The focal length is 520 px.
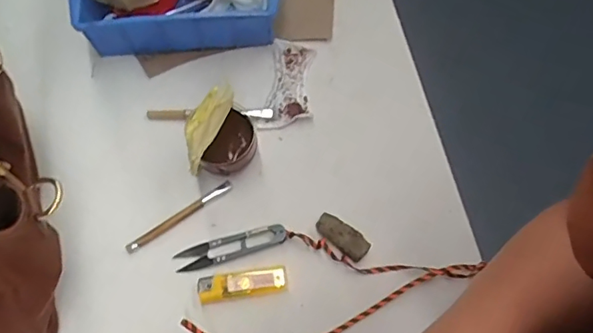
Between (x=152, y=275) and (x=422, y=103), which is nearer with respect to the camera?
(x=152, y=275)

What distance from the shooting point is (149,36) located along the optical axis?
51.4cm

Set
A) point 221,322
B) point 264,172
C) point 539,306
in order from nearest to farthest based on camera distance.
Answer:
1. point 539,306
2. point 221,322
3. point 264,172

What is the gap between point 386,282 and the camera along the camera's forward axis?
465 millimetres

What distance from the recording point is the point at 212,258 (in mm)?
472

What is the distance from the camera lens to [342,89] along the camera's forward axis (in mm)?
532

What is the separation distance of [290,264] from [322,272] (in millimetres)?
30

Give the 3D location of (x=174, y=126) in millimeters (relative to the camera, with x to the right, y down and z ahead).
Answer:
(-122, -40, 519)

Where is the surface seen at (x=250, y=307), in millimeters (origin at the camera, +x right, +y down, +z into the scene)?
(-41, 125, 459)

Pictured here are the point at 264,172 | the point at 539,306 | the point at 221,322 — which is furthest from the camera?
the point at 264,172

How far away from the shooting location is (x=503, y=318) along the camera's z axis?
302 mm

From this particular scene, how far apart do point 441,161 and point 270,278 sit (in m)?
0.202

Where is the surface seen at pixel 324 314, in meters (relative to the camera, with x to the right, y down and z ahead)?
(0.025, 0.131, 0.458)

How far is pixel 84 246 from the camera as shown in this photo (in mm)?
473

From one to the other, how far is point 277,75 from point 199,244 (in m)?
0.189

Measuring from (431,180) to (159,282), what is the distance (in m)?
0.274

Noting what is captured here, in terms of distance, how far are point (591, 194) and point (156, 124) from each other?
1.259 feet

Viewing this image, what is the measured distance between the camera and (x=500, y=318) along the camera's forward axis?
30.2 centimetres

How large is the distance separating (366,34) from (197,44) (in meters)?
0.178

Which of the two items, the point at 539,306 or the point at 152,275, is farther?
the point at 152,275

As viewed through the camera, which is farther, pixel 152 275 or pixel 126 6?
pixel 126 6

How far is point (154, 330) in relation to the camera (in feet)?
1.498

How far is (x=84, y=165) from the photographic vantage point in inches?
19.70
